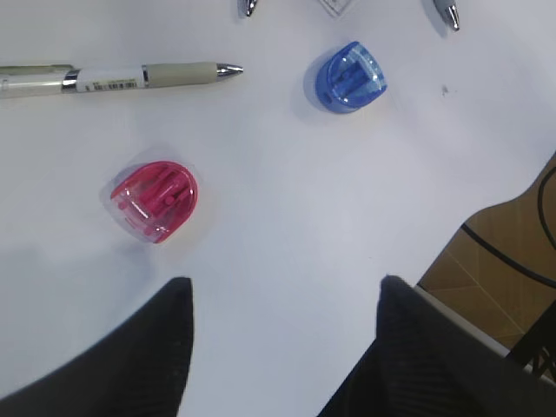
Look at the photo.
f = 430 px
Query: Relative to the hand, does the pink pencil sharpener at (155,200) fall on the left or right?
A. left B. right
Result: A
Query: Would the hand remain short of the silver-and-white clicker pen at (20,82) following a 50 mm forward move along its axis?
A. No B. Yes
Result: B
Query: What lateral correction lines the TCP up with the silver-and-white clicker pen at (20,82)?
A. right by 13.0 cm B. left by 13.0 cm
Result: B
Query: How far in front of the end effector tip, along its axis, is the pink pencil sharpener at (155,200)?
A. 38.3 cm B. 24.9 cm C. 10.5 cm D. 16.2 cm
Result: C
